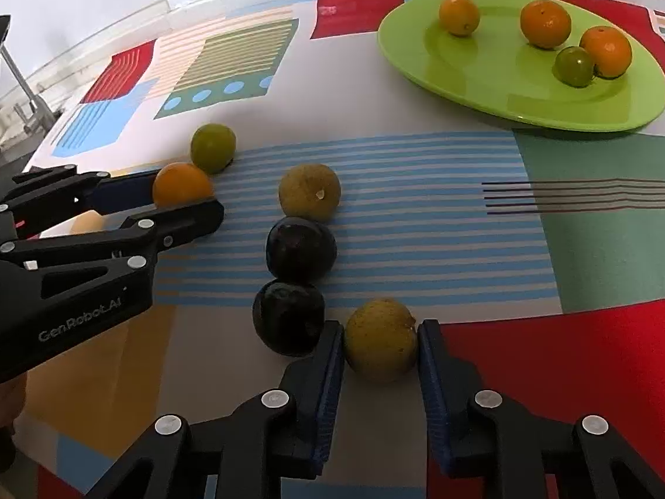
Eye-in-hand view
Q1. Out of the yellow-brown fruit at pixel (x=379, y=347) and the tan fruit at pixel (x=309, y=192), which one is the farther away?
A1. tan fruit

